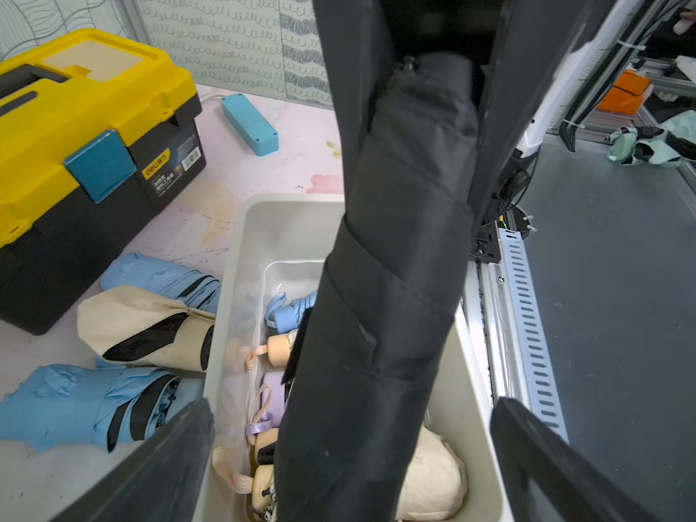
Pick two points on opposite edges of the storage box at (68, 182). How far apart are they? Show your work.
Physical size ≈ 33.4 cm
Endpoints: (68, 35), (68, 308)
Size in pixels = 308 - 35 = 273 px
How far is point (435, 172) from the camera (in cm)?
8.1
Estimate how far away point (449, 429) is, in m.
0.28
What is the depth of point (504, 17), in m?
0.08
